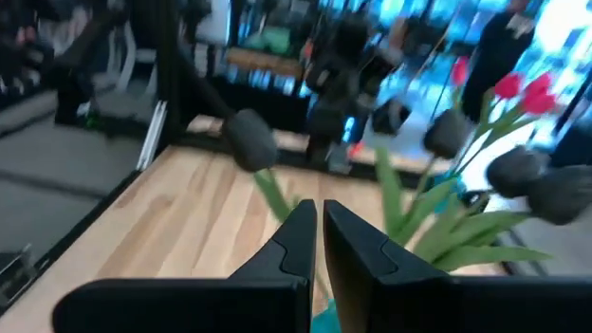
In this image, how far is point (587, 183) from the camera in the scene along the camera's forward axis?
0.655 feet

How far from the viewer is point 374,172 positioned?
78.5 centimetres

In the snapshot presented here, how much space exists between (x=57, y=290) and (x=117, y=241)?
0.101 metres

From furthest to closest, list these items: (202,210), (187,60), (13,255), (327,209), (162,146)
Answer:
(162,146), (187,60), (202,210), (13,255), (327,209)

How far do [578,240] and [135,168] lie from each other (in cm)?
282.0

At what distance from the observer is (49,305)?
1.255 feet

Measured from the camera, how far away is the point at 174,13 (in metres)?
0.608

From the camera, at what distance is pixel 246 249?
0.518 m

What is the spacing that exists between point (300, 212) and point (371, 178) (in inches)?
27.30

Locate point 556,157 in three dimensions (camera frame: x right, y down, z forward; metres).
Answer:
(2.720, -0.088, 3.173)

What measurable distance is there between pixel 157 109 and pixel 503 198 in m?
0.685

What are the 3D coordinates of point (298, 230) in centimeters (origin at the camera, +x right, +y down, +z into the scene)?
(0.1, 1.6, 8.0)

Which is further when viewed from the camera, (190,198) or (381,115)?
(190,198)

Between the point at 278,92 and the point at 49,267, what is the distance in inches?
58.43

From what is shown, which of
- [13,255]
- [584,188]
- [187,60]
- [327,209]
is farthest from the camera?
[187,60]

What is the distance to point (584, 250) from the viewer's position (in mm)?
2066

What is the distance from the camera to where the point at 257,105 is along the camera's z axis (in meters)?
1.818

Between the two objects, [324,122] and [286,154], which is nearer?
[324,122]

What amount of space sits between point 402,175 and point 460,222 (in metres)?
0.575

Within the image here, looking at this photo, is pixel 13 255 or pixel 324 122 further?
pixel 324 122

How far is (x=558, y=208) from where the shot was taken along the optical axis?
0.205 metres

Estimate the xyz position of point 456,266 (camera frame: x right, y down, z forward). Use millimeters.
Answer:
(128, 79, 243)

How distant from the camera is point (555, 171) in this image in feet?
0.702
